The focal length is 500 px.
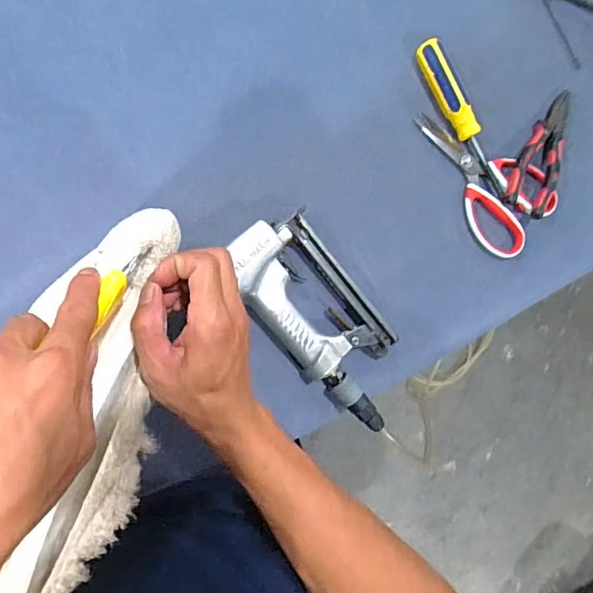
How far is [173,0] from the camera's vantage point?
1.734 feet

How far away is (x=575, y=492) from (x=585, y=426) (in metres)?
0.186

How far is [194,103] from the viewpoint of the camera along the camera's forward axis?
535mm

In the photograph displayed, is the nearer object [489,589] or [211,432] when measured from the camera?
[211,432]

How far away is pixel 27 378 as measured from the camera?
222mm

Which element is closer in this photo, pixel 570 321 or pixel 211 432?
pixel 211 432

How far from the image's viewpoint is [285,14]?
1.787ft

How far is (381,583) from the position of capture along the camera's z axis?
31.7 cm

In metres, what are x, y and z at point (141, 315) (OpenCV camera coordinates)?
(-0.102, 0.012, 0.326)

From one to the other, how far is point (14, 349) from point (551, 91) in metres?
0.619

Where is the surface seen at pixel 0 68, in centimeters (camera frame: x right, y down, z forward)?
(-29.5, -22.7, 49.6)

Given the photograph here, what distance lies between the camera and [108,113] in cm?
51.2

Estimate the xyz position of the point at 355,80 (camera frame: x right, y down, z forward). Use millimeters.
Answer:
(64, -236, 543)

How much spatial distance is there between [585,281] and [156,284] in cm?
135.6

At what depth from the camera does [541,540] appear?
1376 mm

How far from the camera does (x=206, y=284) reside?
32.4cm

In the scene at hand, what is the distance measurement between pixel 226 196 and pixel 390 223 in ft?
0.609

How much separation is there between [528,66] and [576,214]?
0.182 meters

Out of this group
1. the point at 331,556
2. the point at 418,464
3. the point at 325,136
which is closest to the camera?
the point at 331,556

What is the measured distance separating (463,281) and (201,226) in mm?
307

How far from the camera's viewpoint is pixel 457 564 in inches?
50.87

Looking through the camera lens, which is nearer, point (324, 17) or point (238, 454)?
point (238, 454)

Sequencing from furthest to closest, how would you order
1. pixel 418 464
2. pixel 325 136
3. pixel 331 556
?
pixel 418 464
pixel 325 136
pixel 331 556
